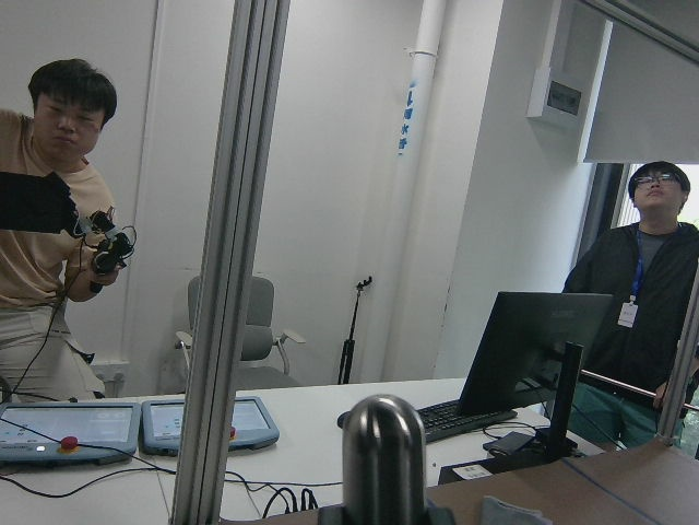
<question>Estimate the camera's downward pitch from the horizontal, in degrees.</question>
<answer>about 9°</answer>
